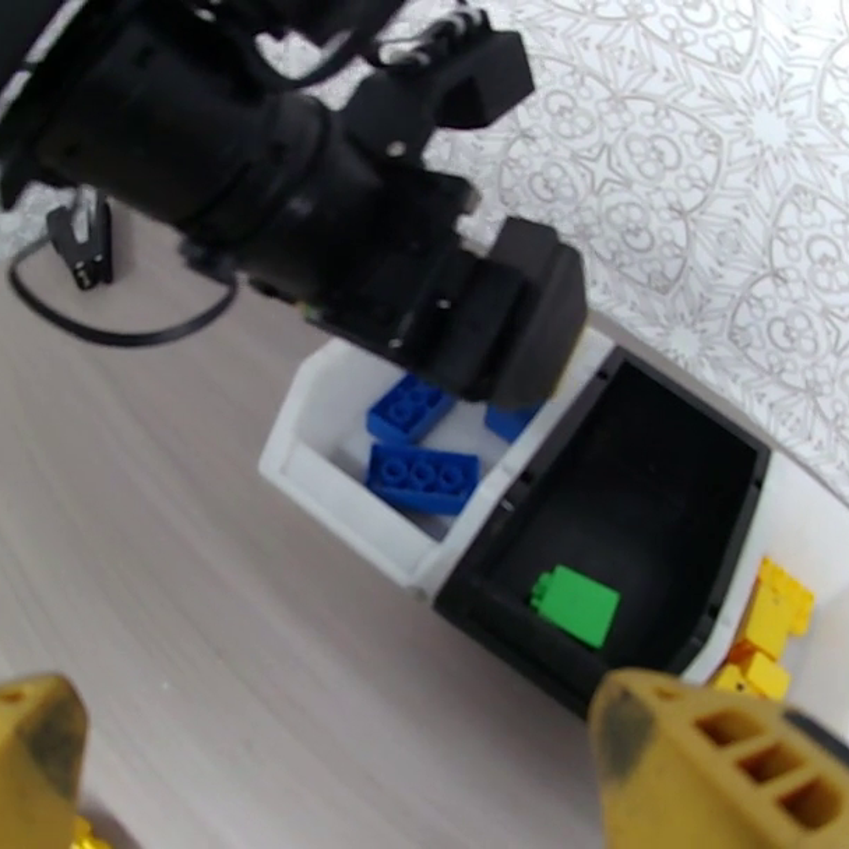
### Along the approach vector, what's the offset from the TCP to the yellow lego located at (798, 596)? Reply in plain English.
14cm ahead.

### How far ahead along the tool axis is the small green brick located at (581, 605) from the TCP? Reply in plain English.
About 14cm, forward only.

### how far is the black bin located at (636, 496) off the gripper centerline, left or right? Reply in plain English.
19cm right to line up with the black bin located at (636, 496).

### Homework: given the wrist camera view, must the robot's hand move up or down to point directly at the yellow brick located at (767, 676)? Reply in plain English.
It's down.

### Align with the yellow lego located at (798, 596): left or right? Reply in plain English.
Hmm, right.

### Suppose you drive the end effector forward by 38cm. Would you still come up short of the black bin located at (636, 496)?
no

### Left or right of the gripper: the yellow brick located at (767, 676)? Reply in plain English.
My answer: right.

